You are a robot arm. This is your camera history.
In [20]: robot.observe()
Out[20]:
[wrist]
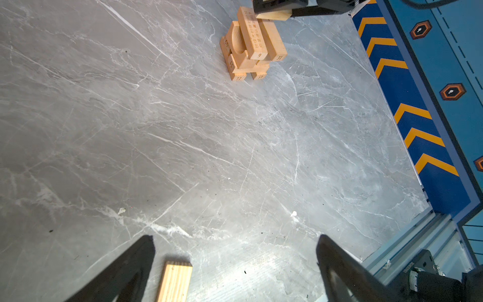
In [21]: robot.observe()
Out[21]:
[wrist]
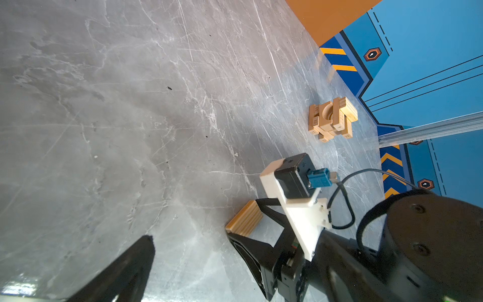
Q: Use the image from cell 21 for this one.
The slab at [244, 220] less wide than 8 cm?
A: Yep
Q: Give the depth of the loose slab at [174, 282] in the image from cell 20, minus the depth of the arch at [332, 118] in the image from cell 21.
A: -23 cm
